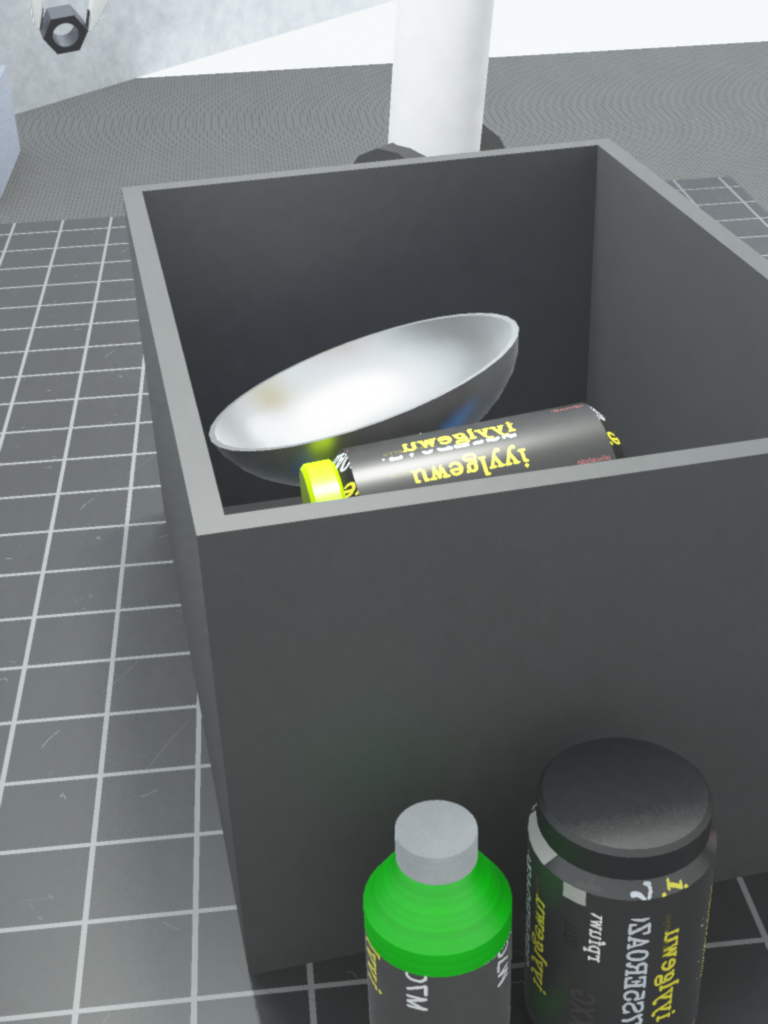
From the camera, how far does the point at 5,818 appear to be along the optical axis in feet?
2.264

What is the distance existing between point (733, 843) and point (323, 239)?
0.432 meters

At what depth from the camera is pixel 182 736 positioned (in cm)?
73.9

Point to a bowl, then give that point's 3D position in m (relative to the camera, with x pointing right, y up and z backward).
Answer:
(370, 393), at (-0.008, 0.066, -0.789)

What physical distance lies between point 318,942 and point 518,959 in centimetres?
8.6

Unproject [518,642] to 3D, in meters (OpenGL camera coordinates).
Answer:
(0.052, -0.050, -0.544)

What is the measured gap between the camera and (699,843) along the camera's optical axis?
0.507 m

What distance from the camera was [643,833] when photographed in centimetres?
50.3

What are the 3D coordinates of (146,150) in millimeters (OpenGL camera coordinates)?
(-701, 1068, -4181)

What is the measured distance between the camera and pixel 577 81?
4.697 meters

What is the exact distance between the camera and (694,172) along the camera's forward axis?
383.1 cm

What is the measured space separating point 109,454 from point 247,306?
0.200 metres

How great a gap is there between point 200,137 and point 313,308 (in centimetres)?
358.3

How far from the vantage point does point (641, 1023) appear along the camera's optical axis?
1.761ft

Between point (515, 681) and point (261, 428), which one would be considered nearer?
point (515, 681)

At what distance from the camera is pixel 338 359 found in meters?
0.796

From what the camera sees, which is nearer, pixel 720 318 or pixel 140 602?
pixel 720 318
